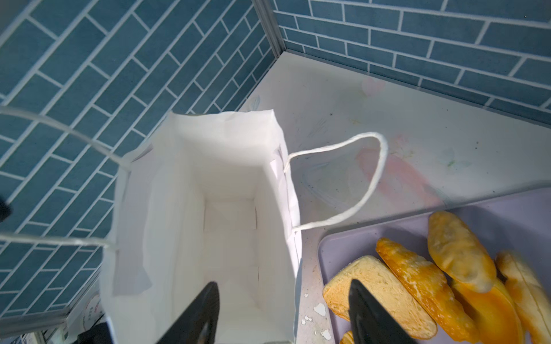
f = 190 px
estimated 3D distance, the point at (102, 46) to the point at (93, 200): 0.341 m
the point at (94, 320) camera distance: 0.510 m
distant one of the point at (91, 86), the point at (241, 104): The point at (241, 104)
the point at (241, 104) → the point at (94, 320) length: 0.705 m
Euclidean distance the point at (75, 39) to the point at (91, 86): 0.076 m
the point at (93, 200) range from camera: 0.495 m
